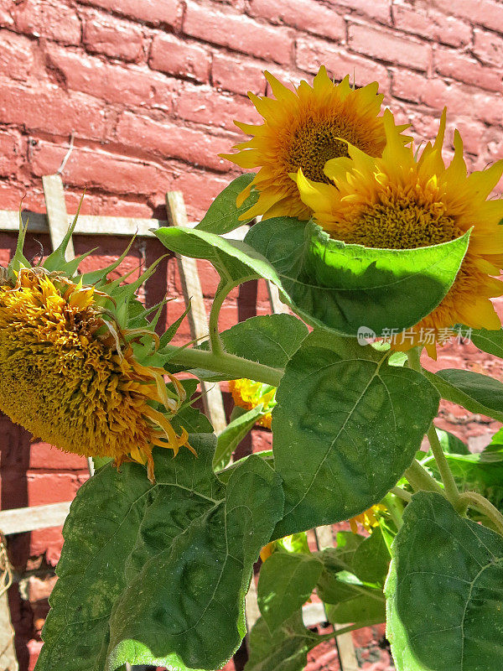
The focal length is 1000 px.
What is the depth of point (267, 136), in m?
1.17
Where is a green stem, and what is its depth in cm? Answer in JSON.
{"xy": [435, 441], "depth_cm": 110.9}
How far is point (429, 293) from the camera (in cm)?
88.7
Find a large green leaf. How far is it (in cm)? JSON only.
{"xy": [355, 276], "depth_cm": 91.4}
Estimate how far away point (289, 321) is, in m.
1.32
